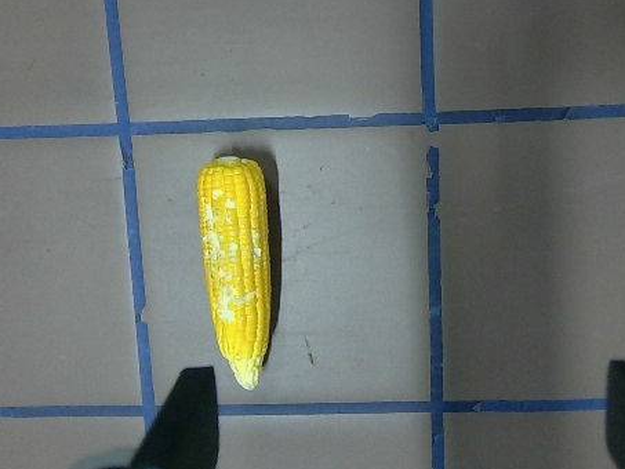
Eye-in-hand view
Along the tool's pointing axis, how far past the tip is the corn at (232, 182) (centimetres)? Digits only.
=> 29.4
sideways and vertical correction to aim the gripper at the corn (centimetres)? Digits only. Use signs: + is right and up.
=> [-10.3, 0.1]
